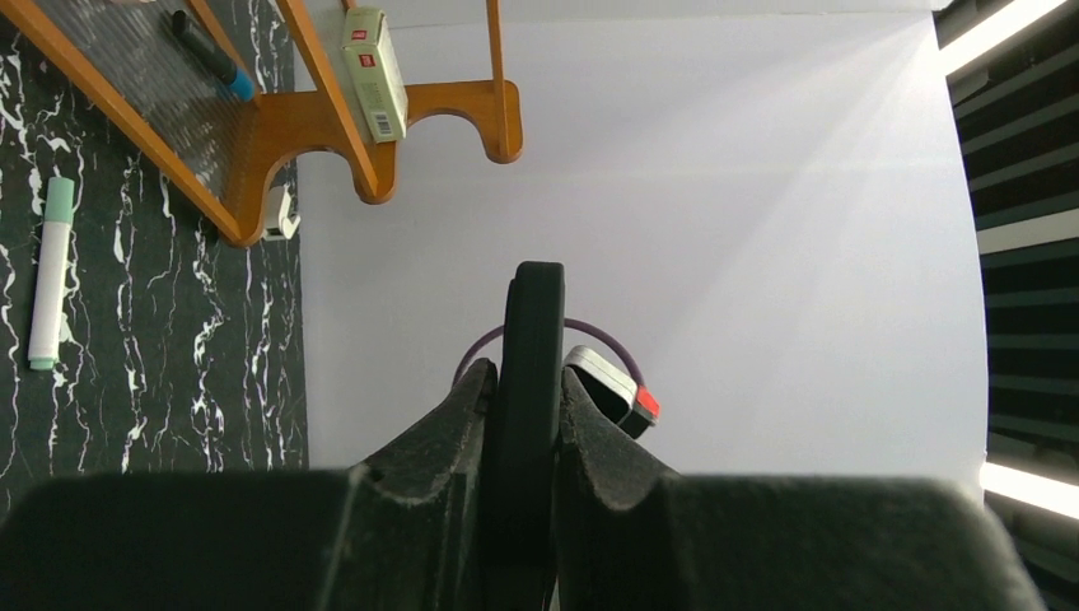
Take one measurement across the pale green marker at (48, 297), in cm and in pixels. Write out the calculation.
Real size ~ 12.2 cm
Edges: (41, 369), (62, 177)
Size in pixels = sqrt((62 - 41)**2 + (369 - 177)**2) = 193 px
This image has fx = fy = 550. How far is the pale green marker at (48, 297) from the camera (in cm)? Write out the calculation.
Distance = focal length * real size / size in pixels = 550 * 12.2 / 193 = 34.8 cm
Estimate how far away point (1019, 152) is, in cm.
190.8
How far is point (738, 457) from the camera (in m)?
0.78
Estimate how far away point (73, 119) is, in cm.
37.0
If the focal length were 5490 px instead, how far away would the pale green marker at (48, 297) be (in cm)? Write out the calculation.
Distance = focal length * real size / size in pixels = 5490 * 12.2 / 193 = 347.0 cm
